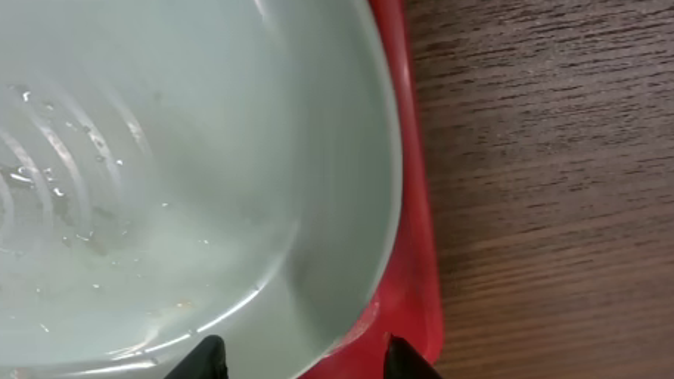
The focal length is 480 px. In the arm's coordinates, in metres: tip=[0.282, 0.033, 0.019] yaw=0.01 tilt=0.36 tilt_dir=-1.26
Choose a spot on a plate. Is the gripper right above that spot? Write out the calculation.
Plate: at (59, 126)
Going straight down, the gripper lands at: (295, 269)
Error right in the picture: about -0.043 m
Error up in the picture: about 0.037 m
Picture right, in the arm's axes = (cos(yaw), sin(yaw)) = (cos(0.01), sin(0.01)) = (1.000, 0.010)
Picture up, in the arm's axes = (-sin(yaw), cos(yaw)) = (-0.010, 1.000)
Move = error right * picture right + error up * picture up = -0.043 * (1.000, 0.010) + 0.037 * (-0.010, 1.000) = (-0.043, 0.037) m
Target = tip + move = (0.282, 0.033) + (-0.043, 0.037) = (0.239, 0.070) m
Distance to move = sqrt((-0.043)^2 + 0.037^2) = 0.057 m
Lined up (within 0.02 m)? 0.057 >= 0.02, so no
